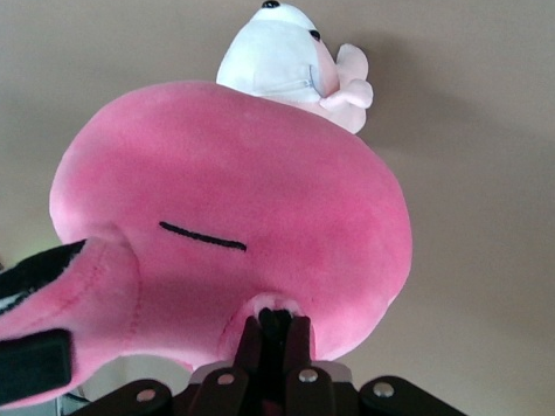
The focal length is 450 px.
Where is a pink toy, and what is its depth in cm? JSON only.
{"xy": [213, 203], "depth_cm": 17.6}
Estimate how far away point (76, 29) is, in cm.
61.2
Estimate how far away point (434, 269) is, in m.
0.528
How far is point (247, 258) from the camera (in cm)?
17.0
